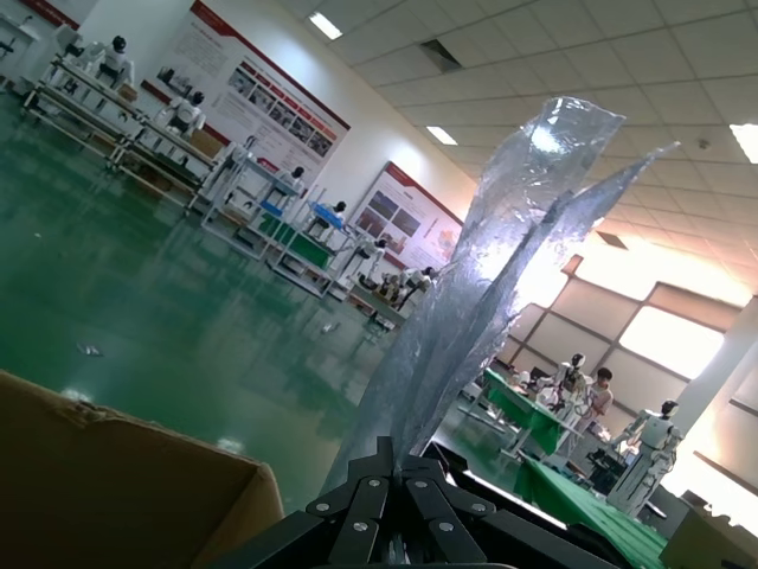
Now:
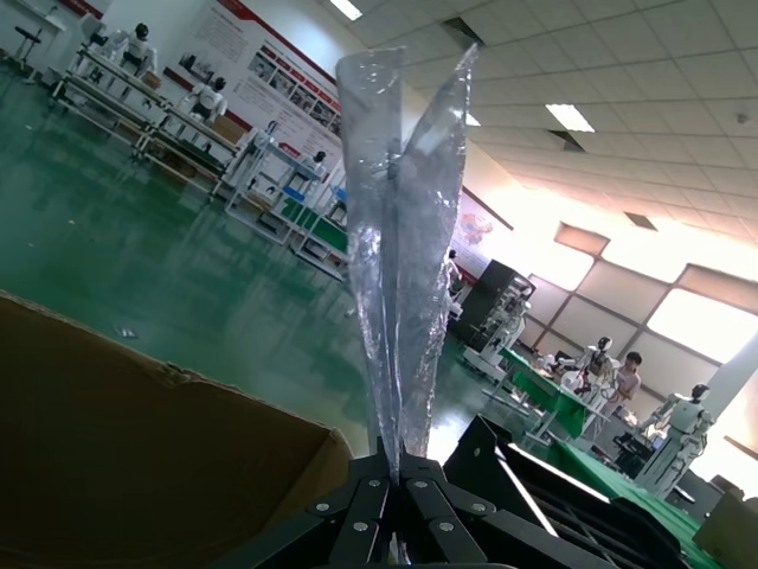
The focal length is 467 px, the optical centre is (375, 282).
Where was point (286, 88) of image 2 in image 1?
[265, 104]
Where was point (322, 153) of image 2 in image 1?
[301, 169]
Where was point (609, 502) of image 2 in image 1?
[566, 528]
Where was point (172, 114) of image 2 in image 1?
[148, 127]
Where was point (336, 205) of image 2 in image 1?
[314, 221]
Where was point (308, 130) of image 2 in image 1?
[287, 146]
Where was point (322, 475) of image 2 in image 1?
[247, 514]
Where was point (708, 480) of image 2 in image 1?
[679, 495]
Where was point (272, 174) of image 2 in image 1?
[250, 189]
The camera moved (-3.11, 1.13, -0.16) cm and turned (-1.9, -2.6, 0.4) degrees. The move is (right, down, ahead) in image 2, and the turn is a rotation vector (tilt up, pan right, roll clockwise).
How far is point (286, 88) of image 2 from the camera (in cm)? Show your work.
Same point in image 1: (265, 104)
Lens distortion: small
Without the rotation = (265, 104) rotated by (1.9, 2.6, -0.4) degrees = (285, 89)
Parallax in x = 285 - 286 = -1 px, too small to triangulate
Estimated depth ≈ 708.9 cm
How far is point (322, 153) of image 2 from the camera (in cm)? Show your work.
Same point in image 1: (301, 169)
Lens distortion: small
Without the rotation = (301, 169) rotated by (1.9, 2.6, -0.4) degrees = (321, 154)
Parallax in x = 321 - 322 = -1 px, too small to triangulate
Estimated depth ≈ 719.1 cm
